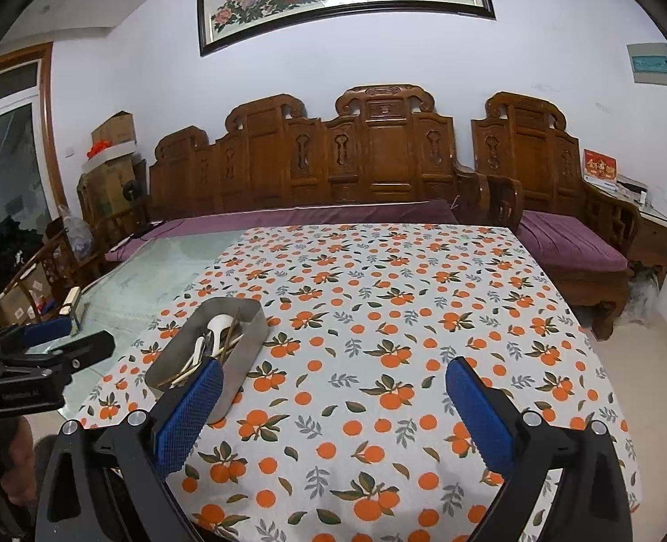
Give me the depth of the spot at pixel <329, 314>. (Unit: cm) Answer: 46.9 centimeters
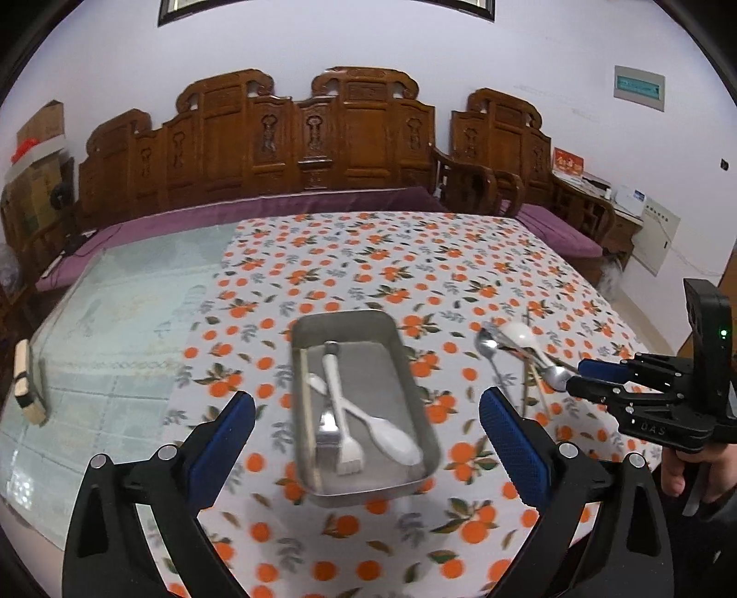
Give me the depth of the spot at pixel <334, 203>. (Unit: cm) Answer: 111.3 centimeters
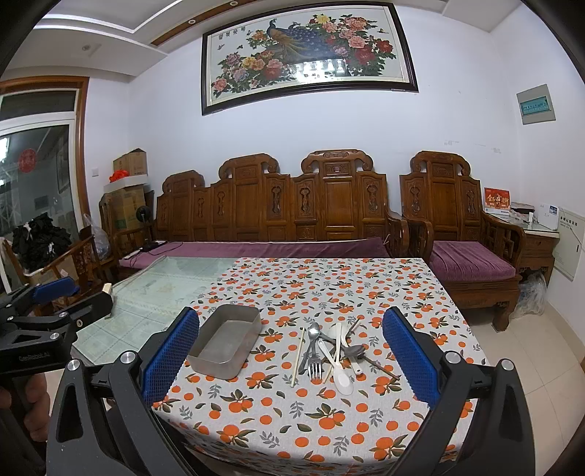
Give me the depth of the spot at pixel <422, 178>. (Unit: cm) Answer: 137.8 centimeters
